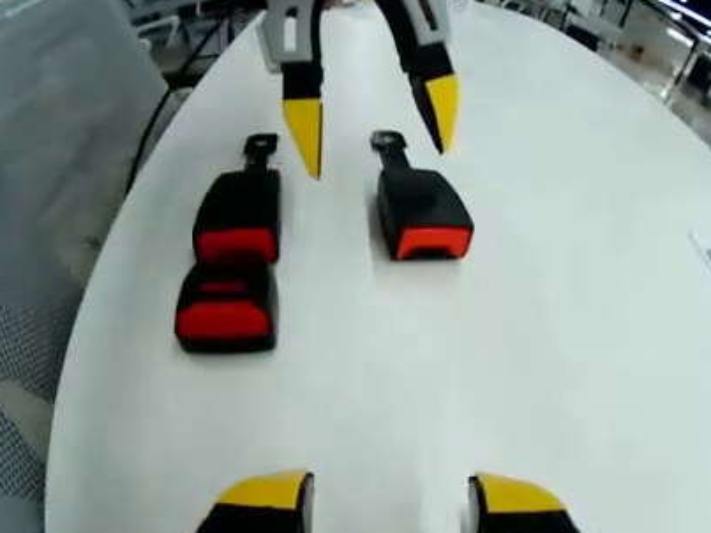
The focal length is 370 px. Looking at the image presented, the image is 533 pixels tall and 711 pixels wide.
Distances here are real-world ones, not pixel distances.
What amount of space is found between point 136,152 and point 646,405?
45.3 cm

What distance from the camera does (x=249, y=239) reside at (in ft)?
0.639

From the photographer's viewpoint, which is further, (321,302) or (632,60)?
(632,60)

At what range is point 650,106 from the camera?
2.272 ft

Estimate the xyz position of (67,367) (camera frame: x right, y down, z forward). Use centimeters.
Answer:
(-16.6, 5.1, 16.1)

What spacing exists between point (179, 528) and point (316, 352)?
0.364 ft

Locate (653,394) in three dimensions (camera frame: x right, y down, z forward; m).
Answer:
(0.197, 0.078, 0.178)

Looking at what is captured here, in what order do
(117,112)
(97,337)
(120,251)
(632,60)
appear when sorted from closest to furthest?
(97,337)
(120,251)
(117,112)
(632,60)

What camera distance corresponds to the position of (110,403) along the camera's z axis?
153mm

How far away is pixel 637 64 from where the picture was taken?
3434mm

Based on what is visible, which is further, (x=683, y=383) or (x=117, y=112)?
(x=117, y=112)

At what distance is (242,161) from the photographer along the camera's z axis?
28.5 centimetres

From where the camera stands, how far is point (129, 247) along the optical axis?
8.64 inches

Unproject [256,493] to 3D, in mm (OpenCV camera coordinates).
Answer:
(-27, 58, 82)

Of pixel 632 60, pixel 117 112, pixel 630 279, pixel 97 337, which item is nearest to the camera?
pixel 97 337

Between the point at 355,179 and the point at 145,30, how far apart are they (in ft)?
7.927

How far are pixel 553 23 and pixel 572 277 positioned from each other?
18.934 feet

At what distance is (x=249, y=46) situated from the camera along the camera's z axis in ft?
1.654

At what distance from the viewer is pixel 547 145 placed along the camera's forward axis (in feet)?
1.197

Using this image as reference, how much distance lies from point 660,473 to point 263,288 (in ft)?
0.836

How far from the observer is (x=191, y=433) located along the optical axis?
0.150 metres

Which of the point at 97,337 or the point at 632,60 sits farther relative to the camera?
the point at 632,60

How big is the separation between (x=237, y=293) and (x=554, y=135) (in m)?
0.410
